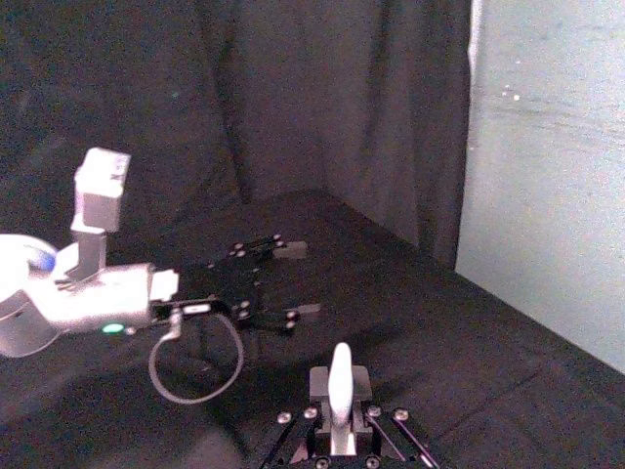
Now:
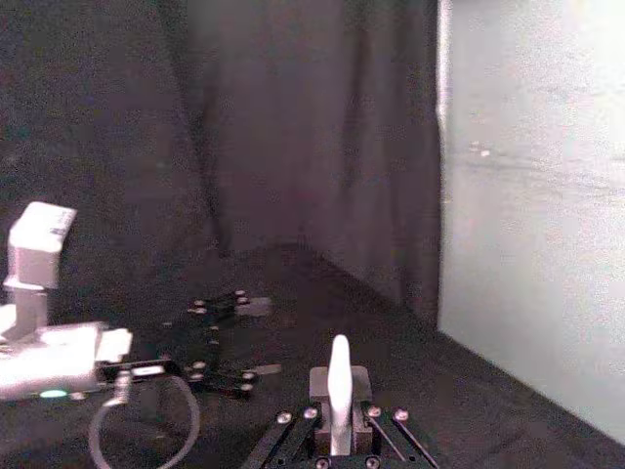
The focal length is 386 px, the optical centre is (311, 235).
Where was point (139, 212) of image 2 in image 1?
[164, 156]
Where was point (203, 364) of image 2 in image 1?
[249, 303]
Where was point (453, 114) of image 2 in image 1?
[485, 55]
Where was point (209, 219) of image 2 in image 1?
[232, 163]
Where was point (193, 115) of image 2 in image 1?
[216, 54]
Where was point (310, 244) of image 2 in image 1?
[331, 188]
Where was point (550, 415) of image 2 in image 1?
[567, 354]
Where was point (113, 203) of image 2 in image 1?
[139, 147]
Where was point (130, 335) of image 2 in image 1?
[177, 276]
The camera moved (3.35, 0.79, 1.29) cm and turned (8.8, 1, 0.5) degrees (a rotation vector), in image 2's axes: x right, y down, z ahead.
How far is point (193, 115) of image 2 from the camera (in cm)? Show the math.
In image 1: (216, 54)
Lens distortion: small
With the camera's turn undone = (216, 54) rotated by (-8.8, -1, -0.5) degrees = (213, 122)
Disparity in x = 213 - 193 = 20 px
Pixels from centre = 213 - 311 = -98 px
Depth = (focal length * move right - pixels from centre * move ahead) / disparity = (386 * 3.35 - (-98) * 1.29) / 20 = (1293.1 - (-126.42)) / 20 = 1419.52 / 20 = 71.0 cm
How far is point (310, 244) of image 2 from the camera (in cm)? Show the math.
In image 1: (331, 188)
Lens distortion: small
With the camera's turn undone = (331, 188) rotated by (-8.8, -1, -0.5) degrees = (324, 247)
Disparity in x = 324 - 310 = 14 px
Pixels from centre = 324 - 311 = 13 px
Depth = (focal length * move right - pixels from centre * move ahead) / disparity = (386 * 3.35 - 13 * 1.29) / 14 = (1293.1 - 16.77) / 14 = 1276.33 / 14 = 91.2 cm
